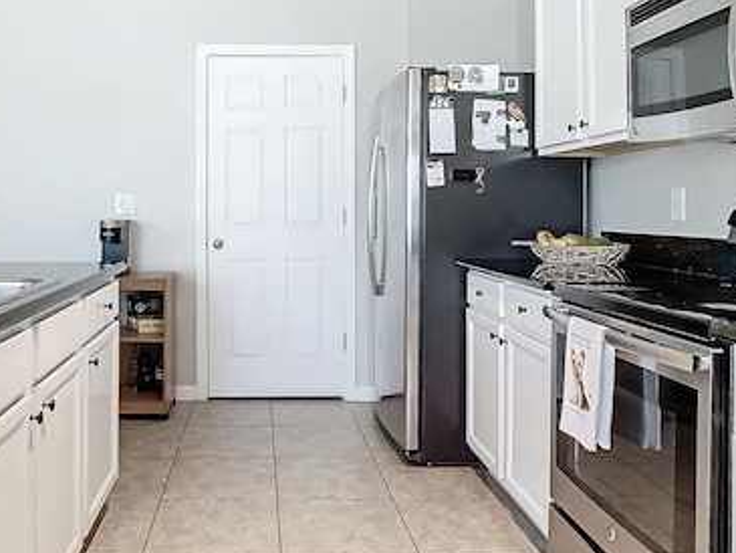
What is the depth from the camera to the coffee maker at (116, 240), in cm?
402.0
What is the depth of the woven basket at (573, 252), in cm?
249.8
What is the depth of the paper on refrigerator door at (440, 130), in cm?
311.1
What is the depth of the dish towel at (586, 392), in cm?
183.6
